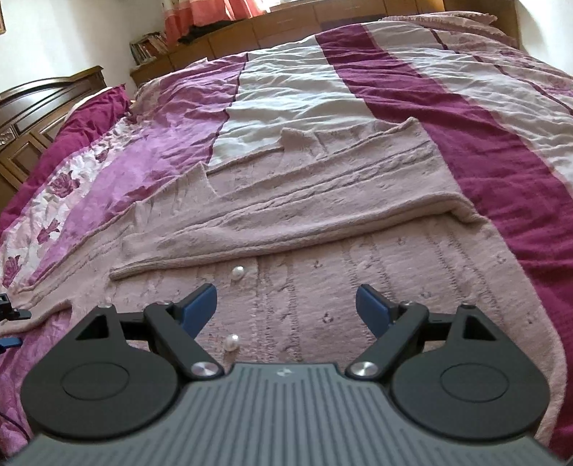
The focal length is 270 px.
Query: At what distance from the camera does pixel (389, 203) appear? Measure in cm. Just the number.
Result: 23.6
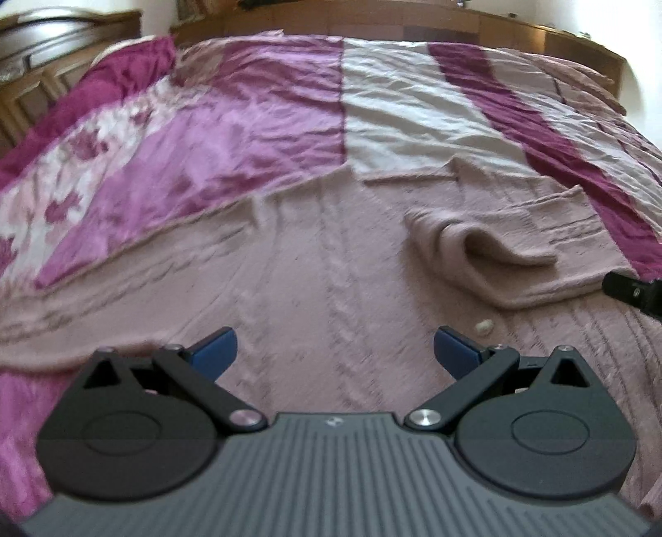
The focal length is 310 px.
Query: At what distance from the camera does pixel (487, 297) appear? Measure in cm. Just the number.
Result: 22.0
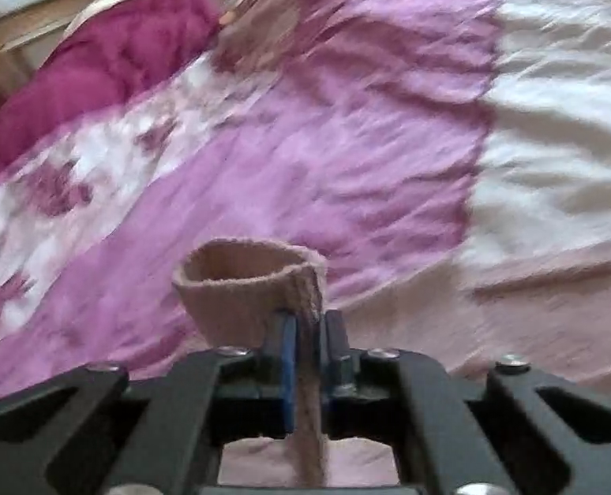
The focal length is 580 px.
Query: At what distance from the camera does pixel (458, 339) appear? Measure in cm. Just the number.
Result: 32.1
